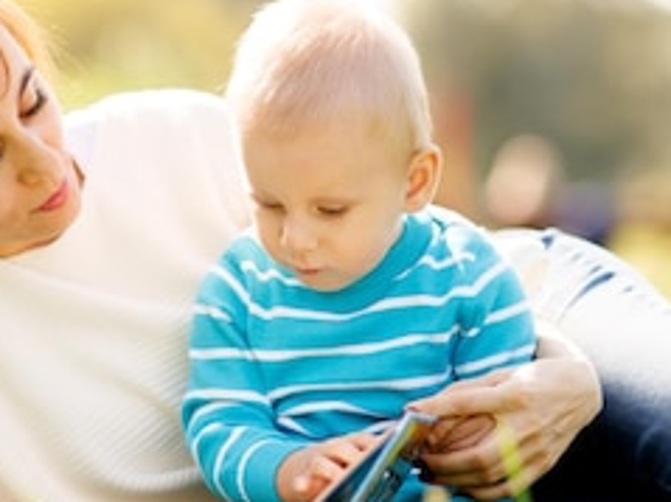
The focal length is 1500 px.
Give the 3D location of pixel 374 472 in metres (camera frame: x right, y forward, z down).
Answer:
(0.06, 2.40, 0.35)

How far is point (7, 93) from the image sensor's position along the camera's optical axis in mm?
3011

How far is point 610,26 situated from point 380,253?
39.4 m

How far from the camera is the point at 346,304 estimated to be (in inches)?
115

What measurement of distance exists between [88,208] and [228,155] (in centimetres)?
38

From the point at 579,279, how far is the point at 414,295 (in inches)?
29.9

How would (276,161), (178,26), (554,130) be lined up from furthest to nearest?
1. (554,130)
2. (178,26)
3. (276,161)

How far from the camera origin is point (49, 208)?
3127 millimetres

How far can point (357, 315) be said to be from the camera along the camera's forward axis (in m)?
2.89

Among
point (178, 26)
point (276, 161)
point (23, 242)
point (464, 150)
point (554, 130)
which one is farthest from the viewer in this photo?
point (554, 130)

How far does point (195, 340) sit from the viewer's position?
10.00 ft

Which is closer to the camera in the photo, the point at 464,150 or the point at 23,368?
the point at 23,368

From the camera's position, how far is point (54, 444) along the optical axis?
317 cm

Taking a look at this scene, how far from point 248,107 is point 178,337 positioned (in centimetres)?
71

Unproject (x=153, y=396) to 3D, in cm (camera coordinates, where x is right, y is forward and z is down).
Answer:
(-39, 320, 31)

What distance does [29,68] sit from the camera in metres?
3.09

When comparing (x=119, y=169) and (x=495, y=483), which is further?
(x=119, y=169)

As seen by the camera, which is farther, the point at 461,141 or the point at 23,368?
the point at 461,141

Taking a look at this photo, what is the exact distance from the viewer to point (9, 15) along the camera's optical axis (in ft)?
10.7

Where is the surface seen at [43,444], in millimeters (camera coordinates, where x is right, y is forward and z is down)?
(-613, 3173, 406)

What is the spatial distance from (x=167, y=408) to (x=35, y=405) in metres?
0.28

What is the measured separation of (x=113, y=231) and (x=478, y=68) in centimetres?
3738

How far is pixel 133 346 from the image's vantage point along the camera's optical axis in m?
3.24
